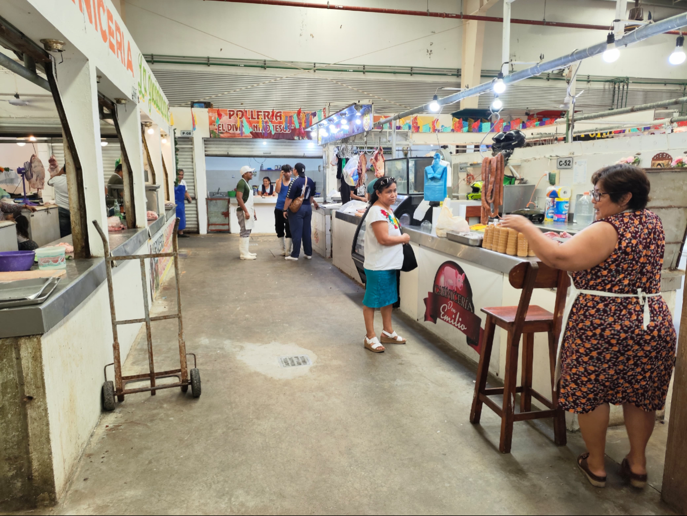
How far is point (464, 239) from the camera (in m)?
3.990
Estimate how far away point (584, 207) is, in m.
4.816
